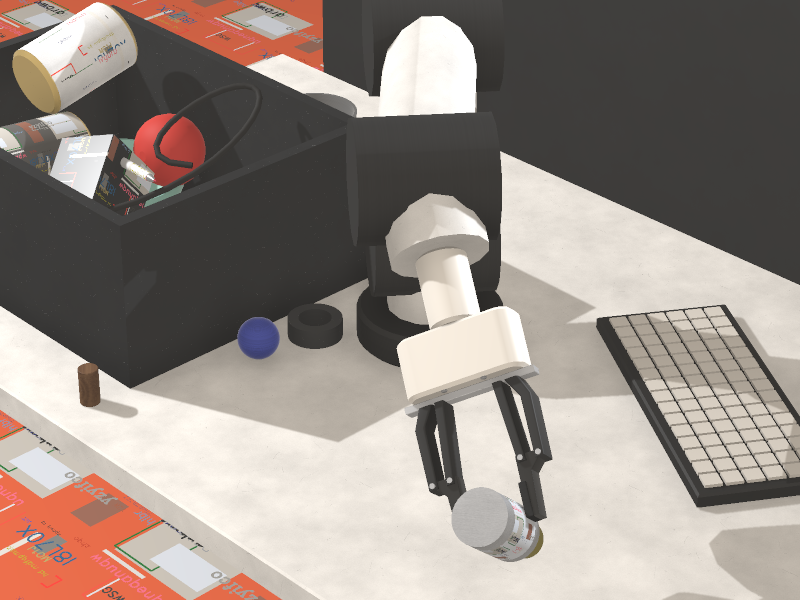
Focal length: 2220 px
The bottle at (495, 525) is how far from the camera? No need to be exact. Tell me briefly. Close to 165 cm.
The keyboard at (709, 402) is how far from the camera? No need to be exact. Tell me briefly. Close to 200 cm.
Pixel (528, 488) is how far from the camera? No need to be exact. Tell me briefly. Close to 170 cm.
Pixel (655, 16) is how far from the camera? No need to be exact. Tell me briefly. Close to 233 cm.
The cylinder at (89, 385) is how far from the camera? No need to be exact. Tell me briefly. Close to 200 cm.
